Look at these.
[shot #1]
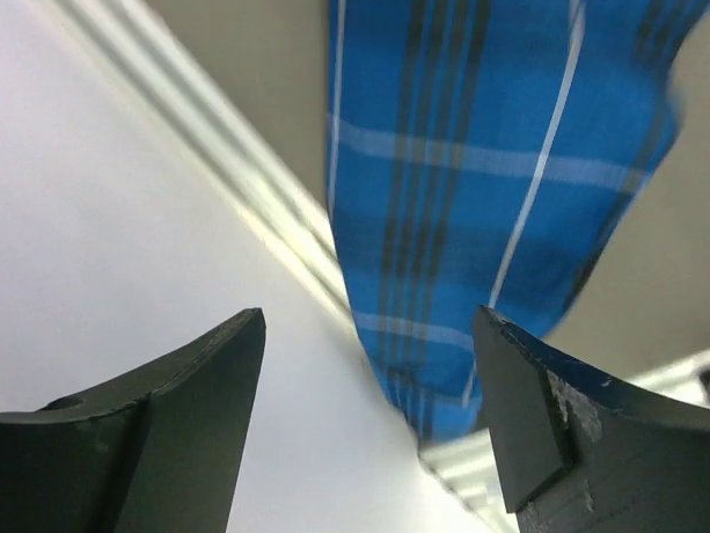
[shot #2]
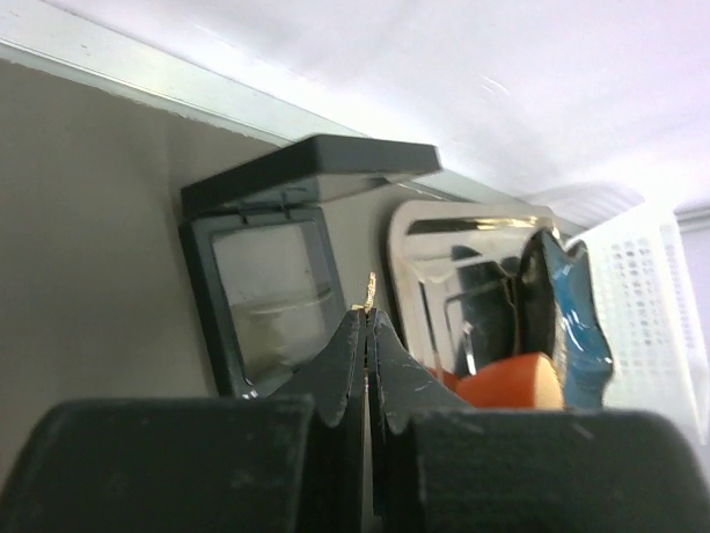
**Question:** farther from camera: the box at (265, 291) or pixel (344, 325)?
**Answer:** box at (265, 291)

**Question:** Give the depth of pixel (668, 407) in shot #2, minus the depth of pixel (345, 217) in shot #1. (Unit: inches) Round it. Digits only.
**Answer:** 7

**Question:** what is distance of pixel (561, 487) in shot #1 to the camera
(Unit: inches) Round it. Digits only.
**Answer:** 3

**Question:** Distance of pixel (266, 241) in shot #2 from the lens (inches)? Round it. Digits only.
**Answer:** 7

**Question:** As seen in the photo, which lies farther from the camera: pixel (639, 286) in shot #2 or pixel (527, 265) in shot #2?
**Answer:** pixel (639, 286) in shot #2

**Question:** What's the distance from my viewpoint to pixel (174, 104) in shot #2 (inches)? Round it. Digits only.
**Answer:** 7

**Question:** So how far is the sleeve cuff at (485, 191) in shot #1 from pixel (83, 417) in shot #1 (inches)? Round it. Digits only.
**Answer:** 8

